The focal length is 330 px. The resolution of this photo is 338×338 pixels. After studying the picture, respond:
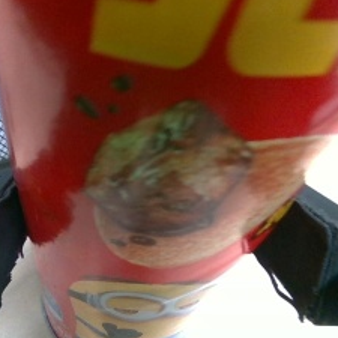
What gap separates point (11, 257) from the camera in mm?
78

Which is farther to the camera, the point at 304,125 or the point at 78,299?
the point at 78,299

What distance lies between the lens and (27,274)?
143 mm

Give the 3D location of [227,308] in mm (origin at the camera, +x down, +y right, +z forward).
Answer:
(63, 26, 154)

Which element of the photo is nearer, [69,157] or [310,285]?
[69,157]

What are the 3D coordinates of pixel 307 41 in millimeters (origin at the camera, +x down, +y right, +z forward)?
(-14, 14, 38)

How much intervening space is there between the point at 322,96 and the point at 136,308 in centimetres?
5.7

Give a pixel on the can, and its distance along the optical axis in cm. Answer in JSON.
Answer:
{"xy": [152, 180], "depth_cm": 4.8}

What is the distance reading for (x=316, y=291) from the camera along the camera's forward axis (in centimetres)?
7.9

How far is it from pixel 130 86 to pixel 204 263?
0.139 ft

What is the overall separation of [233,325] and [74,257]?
0.359 feet

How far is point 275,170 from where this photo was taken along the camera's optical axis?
5.3 centimetres

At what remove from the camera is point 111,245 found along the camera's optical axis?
0.194 ft

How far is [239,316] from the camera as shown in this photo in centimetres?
15.2

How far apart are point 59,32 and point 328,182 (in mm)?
222

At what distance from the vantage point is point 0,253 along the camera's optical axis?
2.83 inches

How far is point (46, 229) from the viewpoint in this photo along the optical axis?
0.07 m

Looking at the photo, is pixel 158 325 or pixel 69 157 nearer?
pixel 69 157
